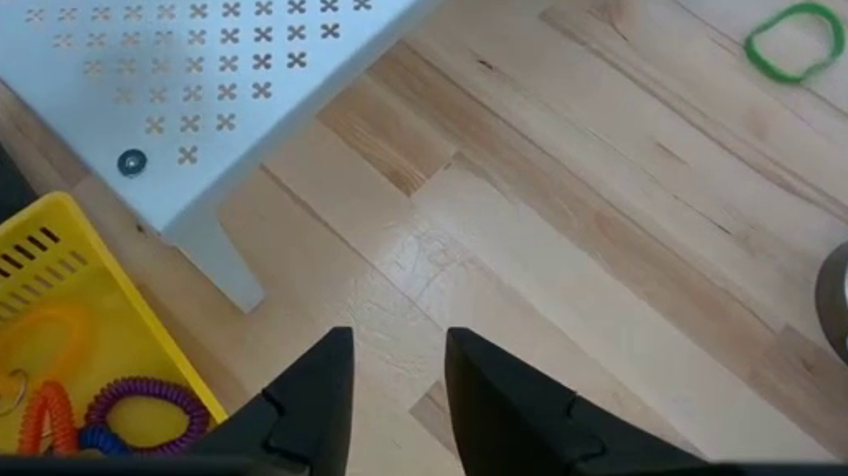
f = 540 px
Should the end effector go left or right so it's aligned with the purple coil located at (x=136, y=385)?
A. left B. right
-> A
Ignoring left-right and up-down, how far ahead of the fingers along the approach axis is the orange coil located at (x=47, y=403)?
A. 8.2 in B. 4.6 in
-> B
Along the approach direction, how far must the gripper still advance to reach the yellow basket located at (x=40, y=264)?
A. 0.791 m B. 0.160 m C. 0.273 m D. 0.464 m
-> B
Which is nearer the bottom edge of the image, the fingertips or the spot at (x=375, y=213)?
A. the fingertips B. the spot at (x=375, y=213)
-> A
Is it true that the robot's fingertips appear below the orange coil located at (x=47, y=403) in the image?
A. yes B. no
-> B
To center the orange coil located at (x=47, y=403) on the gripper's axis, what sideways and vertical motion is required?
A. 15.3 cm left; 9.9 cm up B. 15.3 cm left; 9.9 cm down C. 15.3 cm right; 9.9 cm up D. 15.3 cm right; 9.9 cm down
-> B
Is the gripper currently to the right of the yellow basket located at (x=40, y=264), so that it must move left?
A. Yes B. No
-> A
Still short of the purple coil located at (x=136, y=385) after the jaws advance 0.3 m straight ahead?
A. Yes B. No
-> B
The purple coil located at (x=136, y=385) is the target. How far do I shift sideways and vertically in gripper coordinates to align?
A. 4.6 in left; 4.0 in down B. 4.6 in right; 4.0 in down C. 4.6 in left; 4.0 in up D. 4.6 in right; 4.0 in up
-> A
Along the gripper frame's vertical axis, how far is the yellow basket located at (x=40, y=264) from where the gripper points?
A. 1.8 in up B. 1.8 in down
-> B
